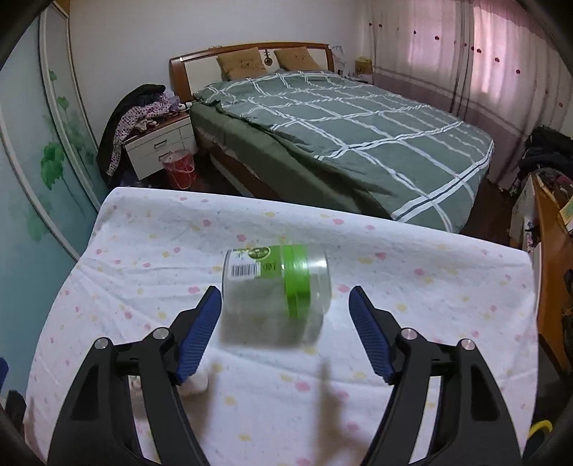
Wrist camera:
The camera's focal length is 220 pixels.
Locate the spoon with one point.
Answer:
The camera can't see the spoon from here.
Where in the image do you see the nightstand, and how far from the camera (in mm)?
Answer:
(158, 143), 1456 millimeters
Find the white flowered sheet and give the pixel.
Answer:
(412, 287)
What's the camera's distance to the green checked cover located at (358, 118)?
Answer:
In camera coordinates, the green checked cover located at (358, 118) has a depth of 1017 millimeters.
Is a red bucket in the frame? Write 1 for yes and 0 for no.
Answer:
1
